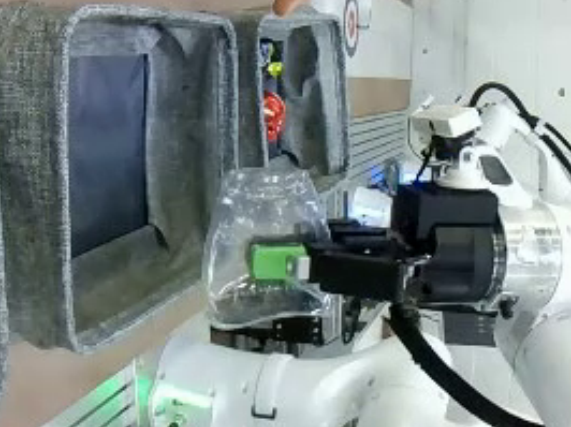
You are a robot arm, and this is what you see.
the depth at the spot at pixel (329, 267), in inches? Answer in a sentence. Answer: The spot at pixel (329, 267) sits about 20.5 inches away.
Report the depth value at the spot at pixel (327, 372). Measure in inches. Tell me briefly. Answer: 39.8 inches.
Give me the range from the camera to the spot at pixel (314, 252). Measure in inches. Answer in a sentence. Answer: I'd say 20.8 inches.
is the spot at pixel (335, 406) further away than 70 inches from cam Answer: No.
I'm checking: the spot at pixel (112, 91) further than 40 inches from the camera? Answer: No.
